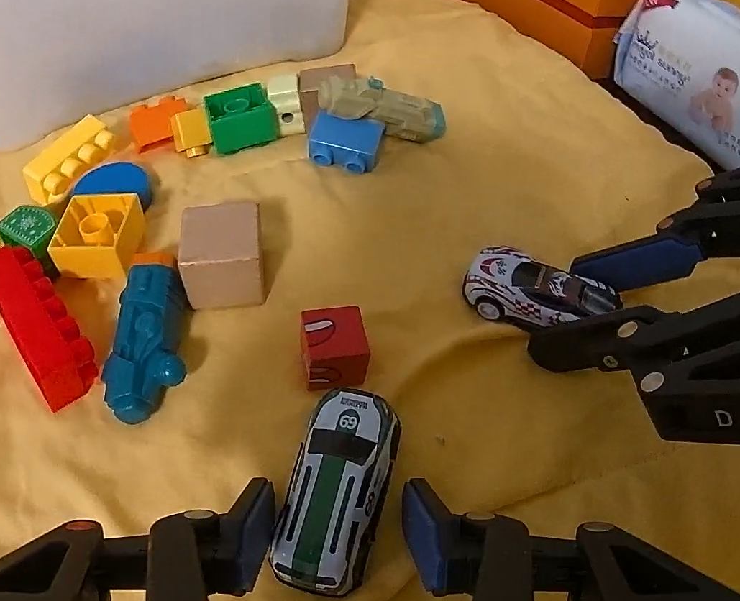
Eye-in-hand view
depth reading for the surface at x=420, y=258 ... 21.8 cm
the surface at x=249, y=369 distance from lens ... 18.5 cm
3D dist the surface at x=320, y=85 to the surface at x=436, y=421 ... 17.2 cm
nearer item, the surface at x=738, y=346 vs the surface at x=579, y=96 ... the surface at x=738, y=346
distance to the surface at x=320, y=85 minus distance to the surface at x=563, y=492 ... 9.2 cm
